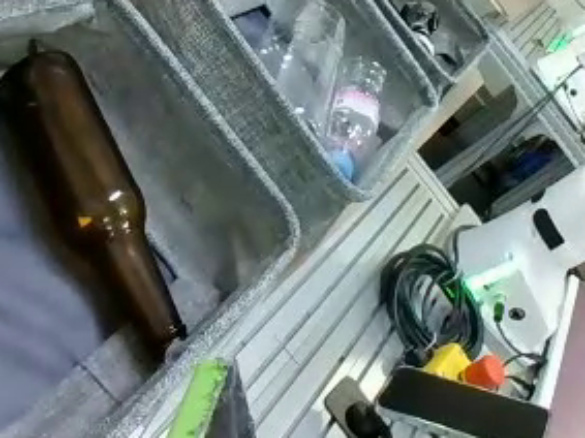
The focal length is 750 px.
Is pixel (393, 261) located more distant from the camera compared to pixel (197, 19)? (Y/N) Y
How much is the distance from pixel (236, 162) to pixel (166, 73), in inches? 2.9
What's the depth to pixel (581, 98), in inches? 77.5
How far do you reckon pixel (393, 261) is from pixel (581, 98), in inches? 50.9
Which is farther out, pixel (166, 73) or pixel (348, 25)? pixel (348, 25)
